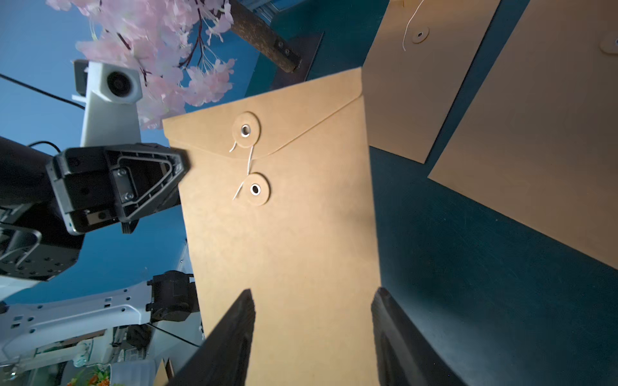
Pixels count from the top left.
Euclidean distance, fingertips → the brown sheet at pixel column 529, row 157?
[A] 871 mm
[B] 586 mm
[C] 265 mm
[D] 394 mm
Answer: C
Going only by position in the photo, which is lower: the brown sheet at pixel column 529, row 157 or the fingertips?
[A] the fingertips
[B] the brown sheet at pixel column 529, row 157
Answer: A
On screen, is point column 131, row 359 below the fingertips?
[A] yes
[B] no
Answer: A
